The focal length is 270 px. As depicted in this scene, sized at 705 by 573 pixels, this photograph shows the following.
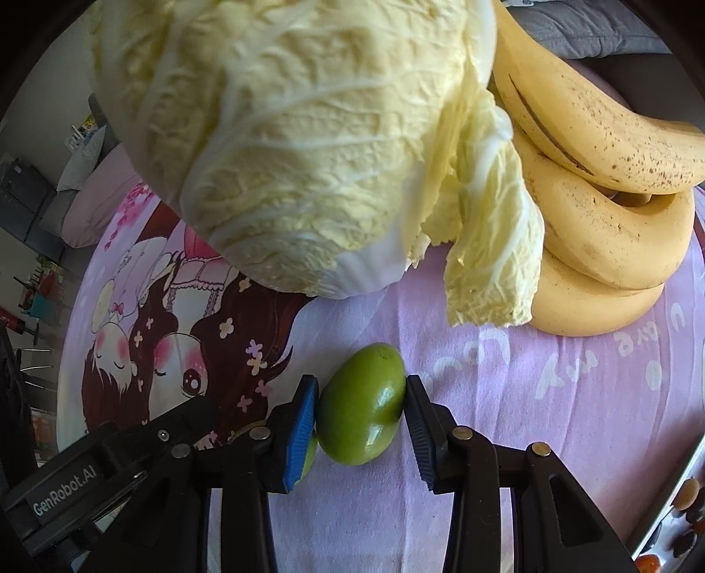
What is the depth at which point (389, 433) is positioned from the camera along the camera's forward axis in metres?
0.098

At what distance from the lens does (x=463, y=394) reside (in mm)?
98

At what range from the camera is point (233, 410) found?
0.121m

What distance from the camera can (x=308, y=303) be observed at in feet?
0.423

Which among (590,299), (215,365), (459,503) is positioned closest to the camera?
(459,503)

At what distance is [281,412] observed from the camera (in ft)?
0.301

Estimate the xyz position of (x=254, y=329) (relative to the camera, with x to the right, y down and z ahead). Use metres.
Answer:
(-0.053, 0.010, 0.131)

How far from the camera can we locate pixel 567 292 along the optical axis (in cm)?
8.7

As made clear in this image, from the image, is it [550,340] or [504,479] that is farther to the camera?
[550,340]

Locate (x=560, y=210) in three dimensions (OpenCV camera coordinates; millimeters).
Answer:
(73, -36, 72)

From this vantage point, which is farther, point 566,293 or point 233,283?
point 233,283

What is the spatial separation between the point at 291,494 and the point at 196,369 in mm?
86

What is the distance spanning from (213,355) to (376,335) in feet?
0.297

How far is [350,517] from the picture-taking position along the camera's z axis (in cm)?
9.2

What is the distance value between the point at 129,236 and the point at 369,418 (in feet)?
0.931

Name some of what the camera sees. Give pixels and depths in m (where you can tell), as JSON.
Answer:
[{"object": "big pale yellow-white napa cabbage", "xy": [308, 154]}, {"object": "small smooth oval green fruit", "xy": [362, 403], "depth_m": 0.097}]

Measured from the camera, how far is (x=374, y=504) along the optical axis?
9.2 centimetres

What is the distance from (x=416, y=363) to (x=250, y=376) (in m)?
0.079
